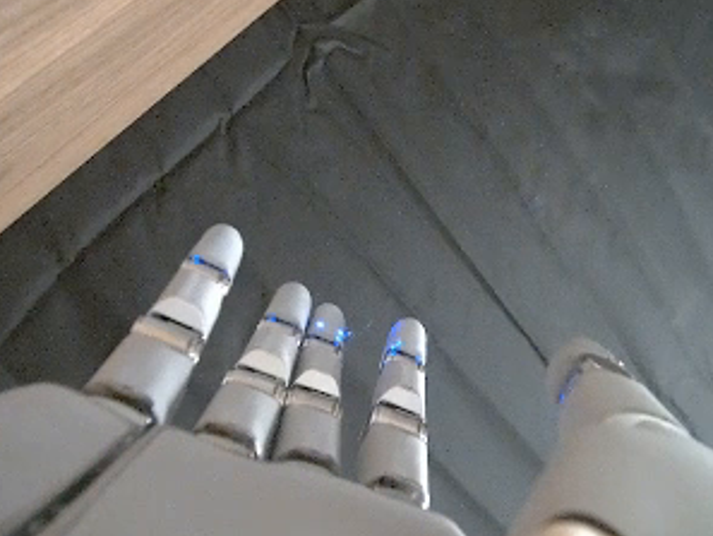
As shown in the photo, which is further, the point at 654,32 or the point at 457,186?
the point at 654,32

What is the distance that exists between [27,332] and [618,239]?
640mm

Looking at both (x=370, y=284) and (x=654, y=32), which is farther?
(x=654, y=32)

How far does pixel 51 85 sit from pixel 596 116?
0.585 metres

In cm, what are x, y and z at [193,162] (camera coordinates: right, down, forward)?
(-15.1, -8.8, 50.6)

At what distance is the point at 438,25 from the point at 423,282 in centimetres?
26.2

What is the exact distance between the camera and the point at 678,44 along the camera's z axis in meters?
0.725

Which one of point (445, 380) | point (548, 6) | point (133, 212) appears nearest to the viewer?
point (133, 212)

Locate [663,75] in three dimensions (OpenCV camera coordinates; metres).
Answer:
(0.395, -0.224, 0.712)

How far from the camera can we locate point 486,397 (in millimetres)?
575

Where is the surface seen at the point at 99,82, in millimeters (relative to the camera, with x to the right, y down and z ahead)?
(-181, -118, 390)

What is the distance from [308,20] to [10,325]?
0.382 metres

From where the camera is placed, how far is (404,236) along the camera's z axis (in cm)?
56.7

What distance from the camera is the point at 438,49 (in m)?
0.608

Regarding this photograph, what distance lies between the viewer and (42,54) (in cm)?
31.2

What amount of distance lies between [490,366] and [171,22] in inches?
16.73

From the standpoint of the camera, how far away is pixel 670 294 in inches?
26.68

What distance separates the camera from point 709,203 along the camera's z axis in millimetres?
715

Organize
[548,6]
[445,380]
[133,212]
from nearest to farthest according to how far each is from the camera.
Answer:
1. [133,212]
2. [445,380]
3. [548,6]

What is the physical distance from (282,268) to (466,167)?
0.234 metres

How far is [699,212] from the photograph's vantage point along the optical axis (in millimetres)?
707

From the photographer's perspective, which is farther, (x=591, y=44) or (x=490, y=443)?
(x=591, y=44)

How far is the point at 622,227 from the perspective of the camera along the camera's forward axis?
0.664 meters
